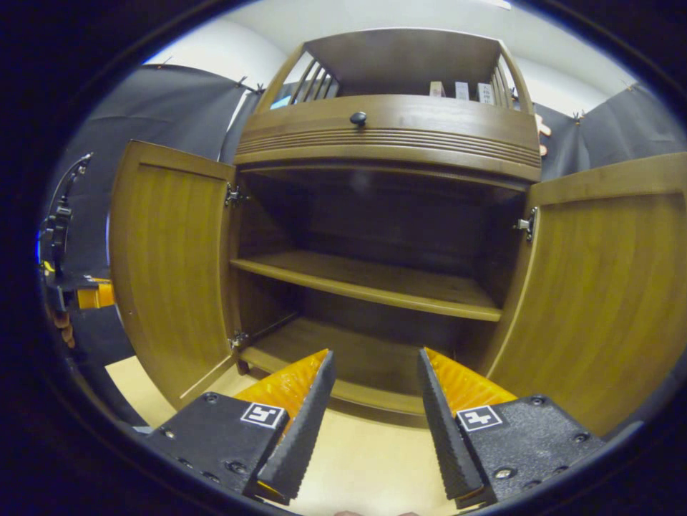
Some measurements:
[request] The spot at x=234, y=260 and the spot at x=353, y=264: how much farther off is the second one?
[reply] by 9.8 centimeters
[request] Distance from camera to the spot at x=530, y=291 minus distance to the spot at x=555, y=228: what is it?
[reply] Just about 4.5 centimeters.
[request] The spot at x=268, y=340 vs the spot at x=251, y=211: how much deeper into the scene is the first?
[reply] Looks like 14.5 centimeters.
